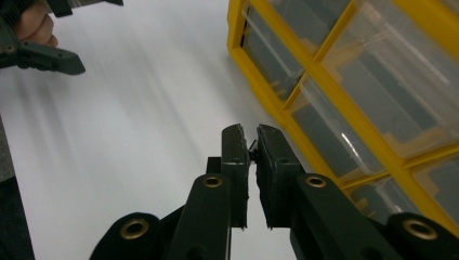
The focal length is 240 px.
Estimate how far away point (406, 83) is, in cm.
16.6
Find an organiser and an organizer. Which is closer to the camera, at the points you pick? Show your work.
Organiser: at (340, 137), depth ≈ 22.9 cm
Organizer: at (348, 63), depth ≈ 20.1 cm
Comparison: 20.1 < 22.9
Closer to the camera: organizer
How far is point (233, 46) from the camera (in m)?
0.350
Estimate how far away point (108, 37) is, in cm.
36.4
